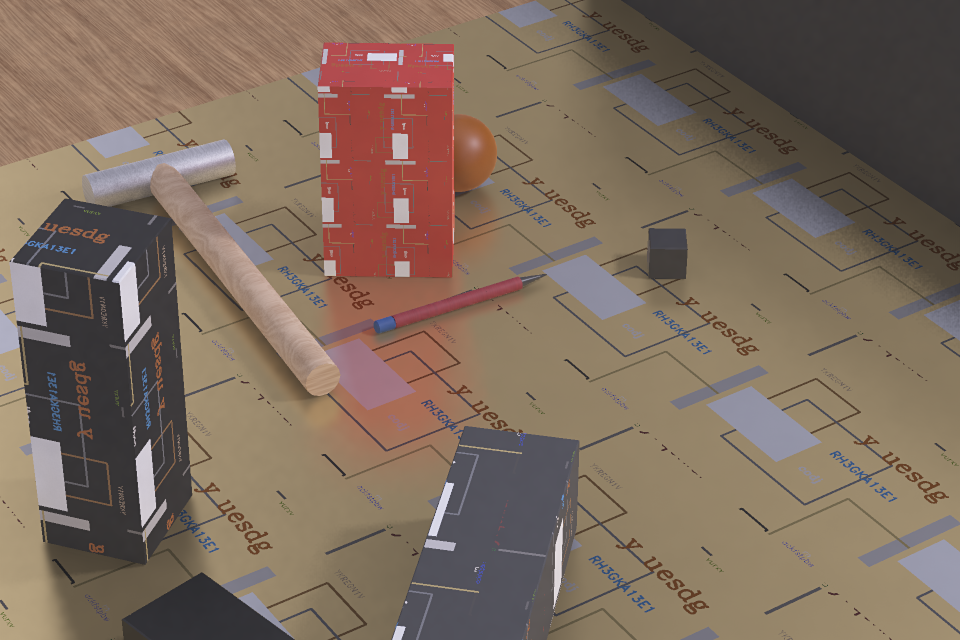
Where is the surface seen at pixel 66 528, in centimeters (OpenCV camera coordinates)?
(-24.9, 12.5, 153.9)

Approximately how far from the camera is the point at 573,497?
1530mm

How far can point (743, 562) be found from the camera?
1541 millimetres

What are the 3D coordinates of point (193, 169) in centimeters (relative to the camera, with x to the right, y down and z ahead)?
(-21.0, -11.0, 187.3)

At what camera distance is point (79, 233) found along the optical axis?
57.43 inches

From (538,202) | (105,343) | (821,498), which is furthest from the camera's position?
(538,202)

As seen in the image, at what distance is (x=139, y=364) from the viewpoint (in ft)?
4.82

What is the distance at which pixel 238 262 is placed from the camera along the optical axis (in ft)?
5.77

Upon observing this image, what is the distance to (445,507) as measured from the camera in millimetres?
1473

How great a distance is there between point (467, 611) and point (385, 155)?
0.43 m

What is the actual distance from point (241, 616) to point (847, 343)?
0.50 metres

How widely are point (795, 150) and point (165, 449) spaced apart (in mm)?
622

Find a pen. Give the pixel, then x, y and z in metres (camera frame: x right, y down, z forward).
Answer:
(453, 303), at (-0.018, -0.011, 1.752)

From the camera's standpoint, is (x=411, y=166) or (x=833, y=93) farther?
(x=833, y=93)

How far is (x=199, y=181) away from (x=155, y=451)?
40.8cm

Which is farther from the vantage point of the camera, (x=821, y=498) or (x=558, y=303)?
(x=558, y=303)

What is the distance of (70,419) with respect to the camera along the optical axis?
1.49 m

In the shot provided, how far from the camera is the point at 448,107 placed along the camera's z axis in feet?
5.62
